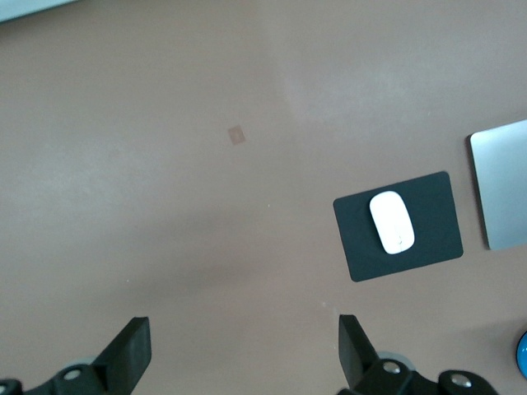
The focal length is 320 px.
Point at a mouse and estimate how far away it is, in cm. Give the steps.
Pixel: (389, 210)
Opposite edges: (382, 193), (403, 251)
Span in pixels = sqrt((403 - 382)^2 + (251 - 193)^2) = 62 px
Real span ≈ 11.0 cm
Depth = focal length * real span / span in pixels = 320 * 11.0 / 62 = 56.8 cm
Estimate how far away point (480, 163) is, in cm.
54.6
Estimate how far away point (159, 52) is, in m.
0.543
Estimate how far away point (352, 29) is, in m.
0.525
